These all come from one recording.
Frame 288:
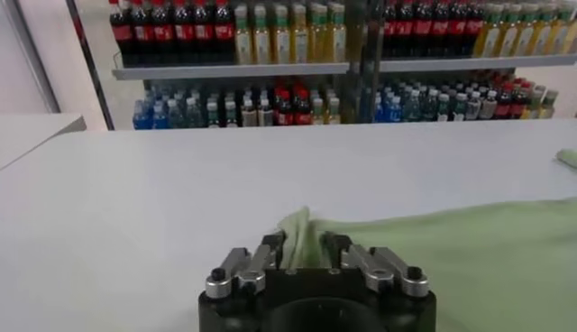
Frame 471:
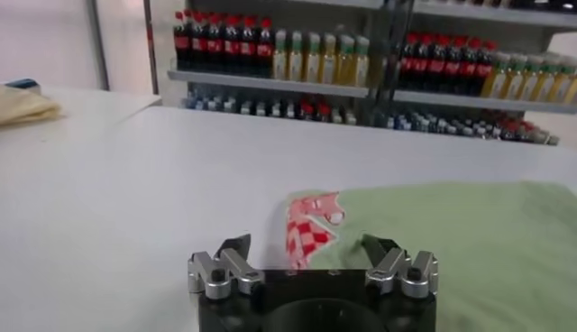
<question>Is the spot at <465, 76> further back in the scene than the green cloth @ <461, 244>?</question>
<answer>Yes.</answer>
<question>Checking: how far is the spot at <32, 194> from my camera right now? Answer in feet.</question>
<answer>1.0</answer>
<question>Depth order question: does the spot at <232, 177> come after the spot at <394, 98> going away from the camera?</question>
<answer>No.</answer>
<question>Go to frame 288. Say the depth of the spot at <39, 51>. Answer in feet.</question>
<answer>5.4</answer>
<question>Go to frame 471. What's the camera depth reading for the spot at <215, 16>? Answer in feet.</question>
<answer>4.4</answer>
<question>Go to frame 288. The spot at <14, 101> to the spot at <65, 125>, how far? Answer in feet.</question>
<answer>6.1</answer>
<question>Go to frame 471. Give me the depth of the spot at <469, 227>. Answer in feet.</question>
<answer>1.0</answer>
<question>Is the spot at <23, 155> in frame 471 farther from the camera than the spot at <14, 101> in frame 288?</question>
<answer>No.</answer>
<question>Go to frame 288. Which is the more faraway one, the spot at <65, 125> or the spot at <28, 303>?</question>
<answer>spot at <65, 125></answer>
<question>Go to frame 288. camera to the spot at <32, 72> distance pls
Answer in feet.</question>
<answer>5.4</answer>
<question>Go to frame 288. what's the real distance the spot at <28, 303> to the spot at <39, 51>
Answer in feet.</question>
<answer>6.8</answer>
